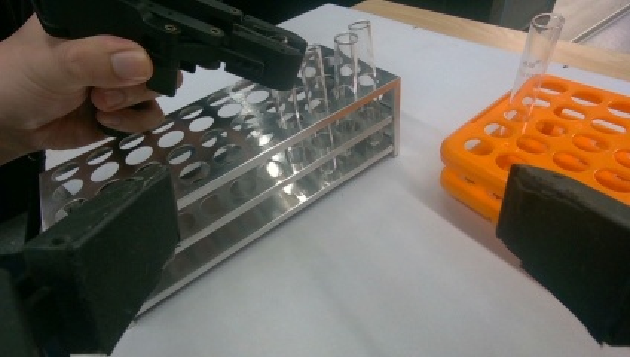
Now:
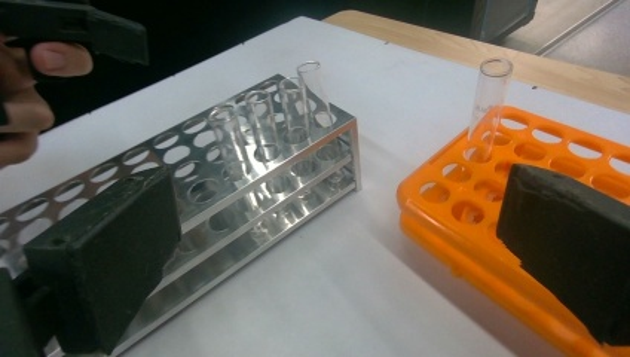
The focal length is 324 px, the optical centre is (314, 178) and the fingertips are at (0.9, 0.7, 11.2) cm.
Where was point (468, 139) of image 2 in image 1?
[509, 102]
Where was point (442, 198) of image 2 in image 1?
[485, 151]
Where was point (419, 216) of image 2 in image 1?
[464, 167]
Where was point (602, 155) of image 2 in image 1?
out of view
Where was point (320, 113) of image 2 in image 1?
[364, 75]
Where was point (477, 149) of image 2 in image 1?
[518, 111]
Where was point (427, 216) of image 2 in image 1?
[471, 167]
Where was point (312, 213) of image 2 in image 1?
[351, 173]
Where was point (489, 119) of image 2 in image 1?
[530, 85]
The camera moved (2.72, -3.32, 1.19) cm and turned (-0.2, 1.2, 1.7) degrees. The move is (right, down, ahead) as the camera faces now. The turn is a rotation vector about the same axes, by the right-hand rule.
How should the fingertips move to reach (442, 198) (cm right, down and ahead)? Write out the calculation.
In image 1: (485, 151)
Lens distortion: small
Without the rotation = (485, 151) rotated by (0.2, -1.2, -1.7) degrees = (476, 145)
Shift in y = 145 - 198 = -53 px
Pixels from centre = 145 - 178 = -33 px
Depth = (focal length * move down - pixels from centre * move ahead) / shift = (324 * (-3.32) - (-33) * 1.19) / (-53) = (-1075.68 - (-39.27)) / (-53) = -1036.41 / (-53) = 19.6 cm
Right of the camera = (x - centre x) * depth / focal length = (442 - 314) * 19.6 / 324 = 7.7 cm
Down from the camera = (y - centre y) * depth / focal length = (198 - 178) * 19.6 / 324 = 1.2 cm
From the fingertips = (right, down, depth) - fingertips = (7.7, 1.2, 19.6) - (0.9, 0.7, 11.2) = (6.8, 0.5, 8.4) cm
Between the fingers? no
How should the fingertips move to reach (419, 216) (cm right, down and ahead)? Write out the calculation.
In image 1: (464, 167)
Lens distortion: small
Without the rotation = (464, 167) rotated by (0.2, -1.2, -1.7) degrees = (455, 162)
Shift in y = 162 - 216 = -54 px
Pixels from centre = 162 - 178 = -16 px
Depth = (focal length * move down - pixels from centre * move ahead) / shift = (324 * (-3.32) - (-16) * 1.19) / (-54) = (-1075.68 - (-19.04)) / (-54) = -1056.64 / (-54) = 19.6 cm
Right of the camera = (x - centre x) * depth / focal length = (419 - 314) * 19.6 / 324 = 6.4 cm
Down from the camera = (y - centre y) * depth / focal length = (216 - 178) * 19.6 / 324 = 2.3 cm
From the fingertips = (right, down, depth) - fingertips = (6.4, 2.3, 19.6) - (0.9, 0.7, 11.2) = (5.5, 1.6, 8.4) cm
Between the fingers? no
